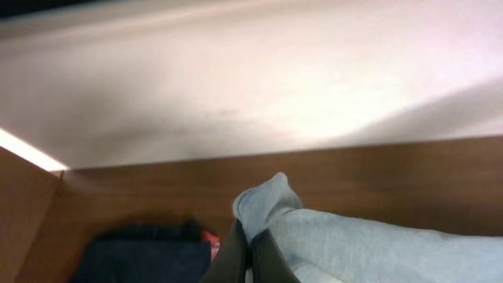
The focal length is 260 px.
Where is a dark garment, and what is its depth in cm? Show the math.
Pixel: (149, 254)
Edges: (85, 252), (210, 252)
Apparent span = 210 - 85 = 125 px
Actual span ~ 24.5 cm
Distance from the camera = focal length * actual span / apparent span = 260 * 24.5 / 125 = 51.0 cm
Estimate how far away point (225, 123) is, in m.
0.533
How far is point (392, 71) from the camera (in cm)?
41.5
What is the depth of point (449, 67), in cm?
40.8
